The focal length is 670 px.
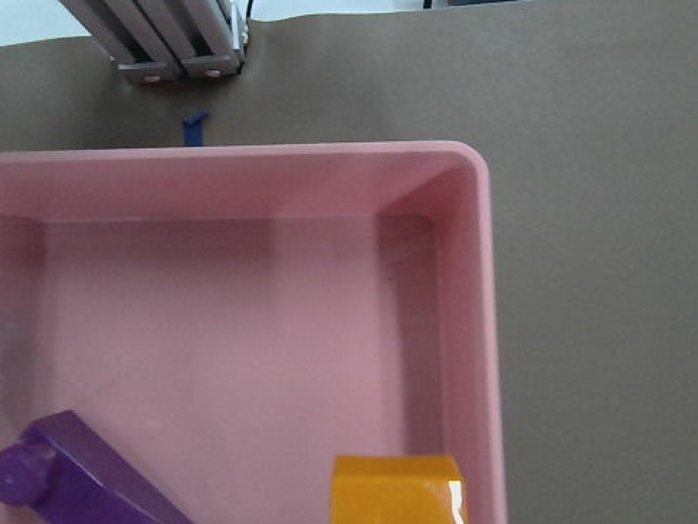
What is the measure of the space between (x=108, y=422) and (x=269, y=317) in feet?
0.331

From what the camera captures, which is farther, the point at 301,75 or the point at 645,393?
the point at 301,75

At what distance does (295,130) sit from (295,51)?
4.6 cm

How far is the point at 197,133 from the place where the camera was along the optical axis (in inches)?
14.43

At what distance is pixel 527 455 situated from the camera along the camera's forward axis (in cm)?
34.3

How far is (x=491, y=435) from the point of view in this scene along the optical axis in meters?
0.247

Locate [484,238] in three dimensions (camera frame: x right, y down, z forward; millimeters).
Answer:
(51, -9, 253)

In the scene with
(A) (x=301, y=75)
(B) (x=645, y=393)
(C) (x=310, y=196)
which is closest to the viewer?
(C) (x=310, y=196)

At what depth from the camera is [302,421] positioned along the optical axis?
34.8 centimetres

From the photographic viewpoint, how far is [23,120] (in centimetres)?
37.3

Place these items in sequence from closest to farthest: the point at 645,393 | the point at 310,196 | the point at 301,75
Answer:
the point at 310,196
the point at 645,393
the point at 301,75

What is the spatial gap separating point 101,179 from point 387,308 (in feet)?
0.511

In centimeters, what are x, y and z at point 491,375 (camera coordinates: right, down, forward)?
(5.3, 4.2, 24.9)

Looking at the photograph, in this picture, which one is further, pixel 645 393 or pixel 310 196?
pixel 645 393

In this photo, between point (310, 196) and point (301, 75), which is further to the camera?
point (301, 75)

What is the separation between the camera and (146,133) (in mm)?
369

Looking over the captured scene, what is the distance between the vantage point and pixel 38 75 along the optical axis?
375 millimetres

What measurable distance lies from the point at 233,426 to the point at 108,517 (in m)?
0.072

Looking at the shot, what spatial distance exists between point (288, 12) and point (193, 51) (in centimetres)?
16.7

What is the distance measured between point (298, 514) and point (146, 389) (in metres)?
0.103

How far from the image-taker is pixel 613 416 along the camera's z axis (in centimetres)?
34.4

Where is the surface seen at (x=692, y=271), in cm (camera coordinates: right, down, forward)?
(18.0, 0.5, 35.1)

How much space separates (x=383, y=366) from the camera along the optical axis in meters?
0.350
